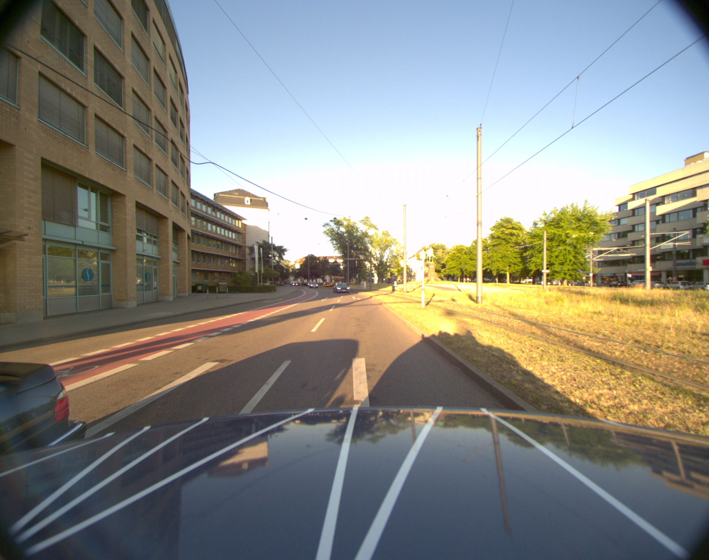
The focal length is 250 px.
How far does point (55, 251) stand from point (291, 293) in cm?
2616

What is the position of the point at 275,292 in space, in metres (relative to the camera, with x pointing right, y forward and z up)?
(-12.36, 38.46, -1.43)

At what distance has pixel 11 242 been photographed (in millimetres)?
8881

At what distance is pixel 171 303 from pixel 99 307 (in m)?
5.60

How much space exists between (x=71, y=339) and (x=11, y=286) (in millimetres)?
4200

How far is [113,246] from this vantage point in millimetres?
14700

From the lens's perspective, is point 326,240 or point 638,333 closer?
point 638,333

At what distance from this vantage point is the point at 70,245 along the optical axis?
39.1 ft

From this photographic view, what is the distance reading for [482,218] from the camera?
51.6ft

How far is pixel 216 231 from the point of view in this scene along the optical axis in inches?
1873

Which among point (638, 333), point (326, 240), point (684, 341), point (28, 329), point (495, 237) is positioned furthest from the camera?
point (326, 240)

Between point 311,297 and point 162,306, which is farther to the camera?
point 311,297

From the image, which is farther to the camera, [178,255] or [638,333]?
[178,255]

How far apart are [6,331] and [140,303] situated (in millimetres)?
9167

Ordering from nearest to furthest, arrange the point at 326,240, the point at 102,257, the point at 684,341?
the point at 684,341, the point at 102,257, the point at 326,240

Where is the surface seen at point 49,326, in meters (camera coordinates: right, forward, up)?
(-11.89, 9.66, -1.71)

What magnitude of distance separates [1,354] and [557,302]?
2343 cm

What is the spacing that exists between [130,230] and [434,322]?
60.5ft

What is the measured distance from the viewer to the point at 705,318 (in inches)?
368

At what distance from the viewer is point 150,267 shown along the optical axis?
18.9 meters

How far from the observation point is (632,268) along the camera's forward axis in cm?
6200

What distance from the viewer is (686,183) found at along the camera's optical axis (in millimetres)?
48429

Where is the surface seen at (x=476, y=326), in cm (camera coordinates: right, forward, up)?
(419, 863, -153)
